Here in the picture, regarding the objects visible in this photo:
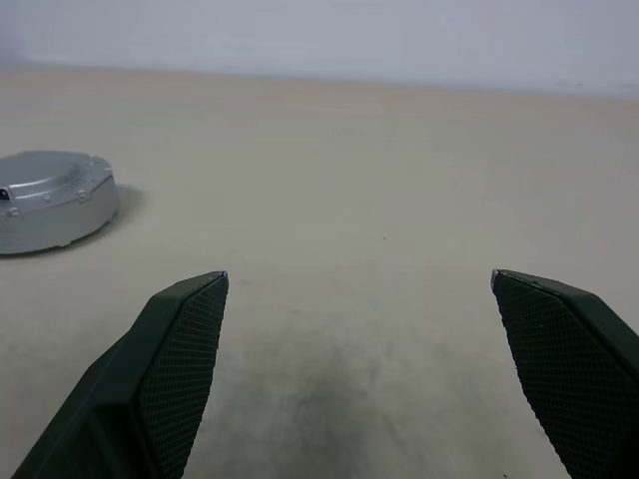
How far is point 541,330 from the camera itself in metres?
0.081

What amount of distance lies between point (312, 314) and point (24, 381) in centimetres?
11.3

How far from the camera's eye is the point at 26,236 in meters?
0.196

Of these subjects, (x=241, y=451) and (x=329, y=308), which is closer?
(x=241, y=451)

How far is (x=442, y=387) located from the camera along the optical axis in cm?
14.8

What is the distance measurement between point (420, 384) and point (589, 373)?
8.9cm

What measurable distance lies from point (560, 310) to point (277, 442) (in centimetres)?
9.7

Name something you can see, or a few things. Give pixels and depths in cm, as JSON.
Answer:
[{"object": "motor housing", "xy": [49, 213], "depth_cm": 19.5}]

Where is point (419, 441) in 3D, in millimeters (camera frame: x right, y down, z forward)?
(35, 67, 131)

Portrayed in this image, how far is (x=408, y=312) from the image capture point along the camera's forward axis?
181 mm

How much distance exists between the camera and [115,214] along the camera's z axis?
0.243 m

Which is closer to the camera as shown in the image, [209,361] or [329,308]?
[209,361]

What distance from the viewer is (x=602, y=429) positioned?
64 mm

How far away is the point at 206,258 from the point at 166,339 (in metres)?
0.146

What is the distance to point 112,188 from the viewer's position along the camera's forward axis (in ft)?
0.742

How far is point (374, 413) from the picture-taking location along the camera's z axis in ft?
0.460

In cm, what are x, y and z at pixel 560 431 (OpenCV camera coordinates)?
(4.7, 3.7, 7.5)
